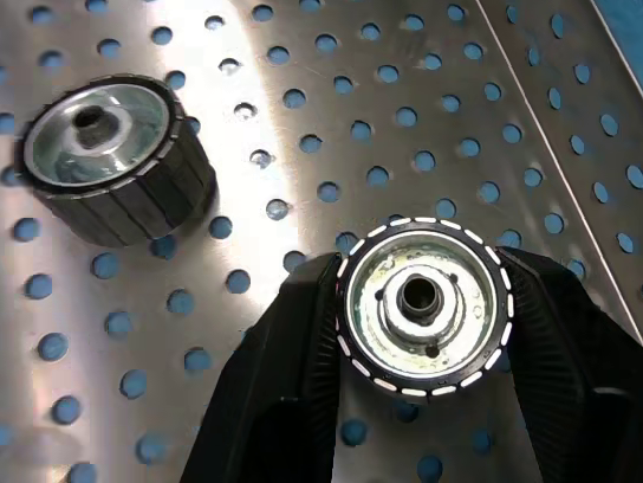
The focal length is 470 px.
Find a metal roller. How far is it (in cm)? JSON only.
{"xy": [111, 156], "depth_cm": 10.1}
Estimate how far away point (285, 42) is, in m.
0.137
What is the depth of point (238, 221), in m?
0.123
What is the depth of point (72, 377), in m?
0.110
